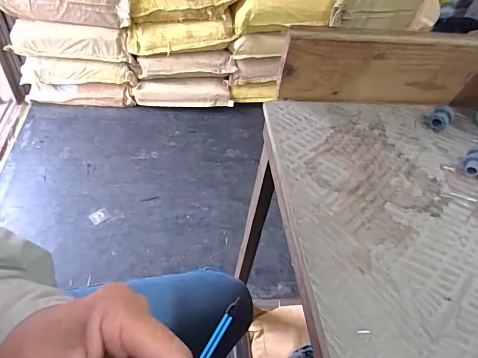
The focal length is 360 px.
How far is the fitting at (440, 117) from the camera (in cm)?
46.4
